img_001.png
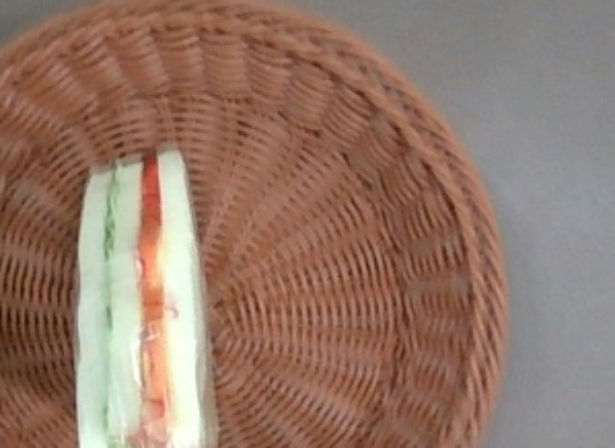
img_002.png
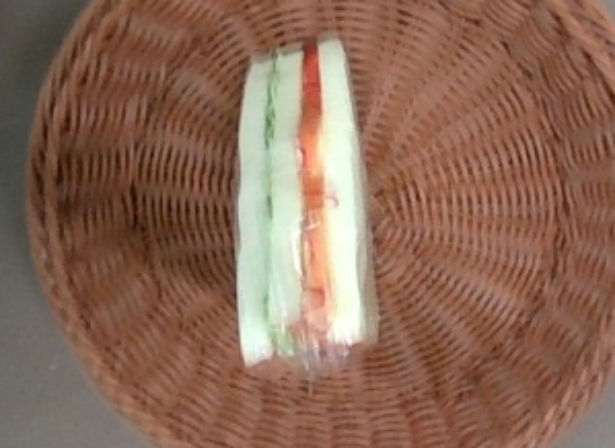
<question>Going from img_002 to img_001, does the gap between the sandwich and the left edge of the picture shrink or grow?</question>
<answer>shrink</answer>
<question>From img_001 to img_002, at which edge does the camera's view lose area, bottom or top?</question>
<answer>top</answer>
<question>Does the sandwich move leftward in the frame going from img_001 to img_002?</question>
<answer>no</answer>
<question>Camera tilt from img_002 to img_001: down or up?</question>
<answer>up</answer>
